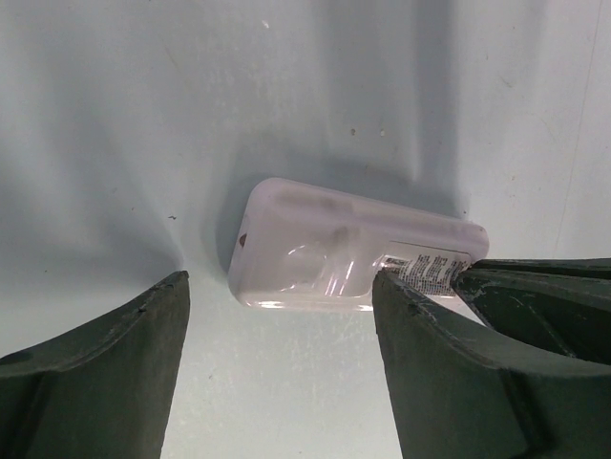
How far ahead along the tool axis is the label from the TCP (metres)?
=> approx. 0.021 m
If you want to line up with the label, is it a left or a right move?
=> right
